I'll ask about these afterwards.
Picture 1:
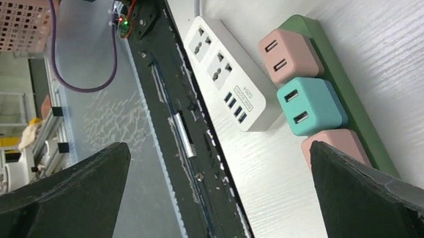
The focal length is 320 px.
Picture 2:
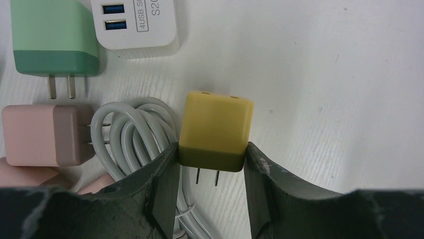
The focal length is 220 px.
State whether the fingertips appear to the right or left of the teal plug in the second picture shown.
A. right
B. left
A. right
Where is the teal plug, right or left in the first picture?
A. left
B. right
B. right
